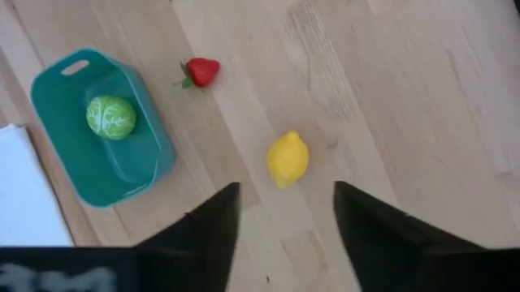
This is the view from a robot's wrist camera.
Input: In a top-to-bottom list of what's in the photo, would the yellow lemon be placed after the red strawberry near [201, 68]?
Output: Yes.
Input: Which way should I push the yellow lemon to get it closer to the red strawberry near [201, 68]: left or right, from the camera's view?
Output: Left.
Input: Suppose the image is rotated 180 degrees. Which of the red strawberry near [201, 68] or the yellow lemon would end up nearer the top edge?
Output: The yellow lemon.
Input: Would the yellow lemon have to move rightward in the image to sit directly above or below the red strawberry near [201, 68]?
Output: No.
